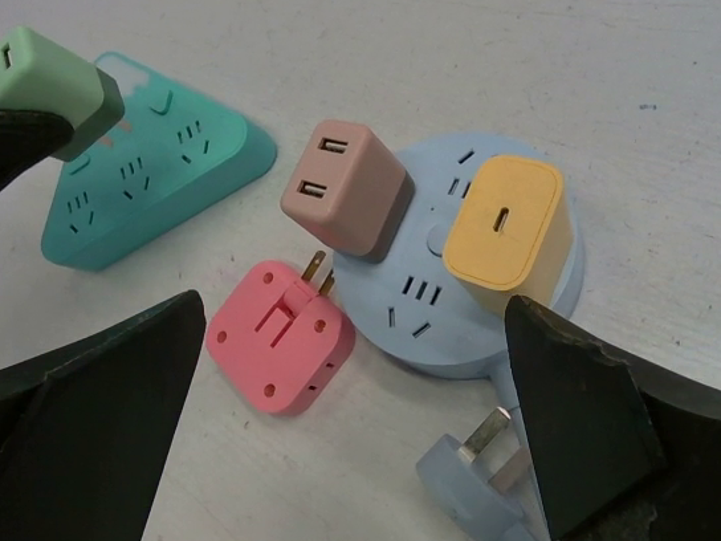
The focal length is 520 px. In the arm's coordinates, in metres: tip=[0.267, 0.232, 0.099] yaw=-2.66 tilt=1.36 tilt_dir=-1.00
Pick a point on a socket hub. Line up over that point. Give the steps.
Socket hub: at (447, 337)
Going straight down, the gripper lands at: (415, 354)
Offset right in the image ≈ 0.013 m
Offset up in the image ≈ 0.005 m
Image right, in the arm's axes = (cos(yaw), sin(yaw)) = (cos(-2.66), sin(-2.66)) = (-0.886, -0.463)
Image up, in the arm's axes = (-sin(yaw), cos(yaw)) = (0.463, -0.886)
Move = offset right · image right + offset up · image up = 0.013 · (-0.886, -0.463) + 0.005 · (0.463, -0.886) = (-0.009, -0.010) m
Target = tip + move = (0.267, 0.232) + (-0.009, -0.010) = (0.258, 0.222) m
Distance to move = √((-0.009)² + (-0.010)²) = 0.013 m
Lined up before the move (within 0.02 m)? 0.013 < 0.02, so yes
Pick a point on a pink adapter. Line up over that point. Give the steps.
Pink adapter: at (278, 352)
Going straight down, the gripper lands at: (415, 354)
Offset right in the image ≈ -0.068 m
Offset up in the image ≈ 0.010 m
Image right, in the arm's axes = (cos(yaw), sin(yaw)) = (cos(-2.66), sin(-2.66)) = (-0.886, -0.463)
Image up, in the arm's axes = (-sin(yaw), cos(yaw)) = (0.463, -0.886)
Move = offset right · image right + offset up · image up = -0.068 · (-0.886, -0.463) + 0.010 · (0.463, -0.886) = (0.065, 0.023) m
Target = tip + move = (0.267, 0.232) + (0.065, 0.023) = (0.332, 0.255) m
Distance to move = √(0.065² + 0.023²) = 0.069 m
Lined up before the move (within 0.02 m)? 0.069 ≥ 0.02, so no
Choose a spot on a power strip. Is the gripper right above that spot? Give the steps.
Power strip: at (150, 183)
Going straight down, the gripper lands at: (415, 354)
Offset right in the image ≈ -0.150 m
Offset up in the image ≈ 0.109 m
Image right, in the arm's axes = (cos(yaw), sin(yaw)) = (cos(-2.66), sin(-2.66)) = (-0.886, -0.463)
Image up, in the arm's axes = (-sin(yaw), cos(yaw)) = (0.463, -0.886)
Move = offset right · image right + offset up · image up = -0.150 · (-0.886, -0.463) + 0.109 · (0.463, -0.886) = (0.183, -0.027) m
Target = tip + move = (0.267, 0.232) + (0.183, -0.027) = (0.450, 0.205) m
Distance to move = √(0.183² + (-0.027)²) = 0.185 m
Lined up (within 0.02 m)? 0.185 ≥ 0.02, so no
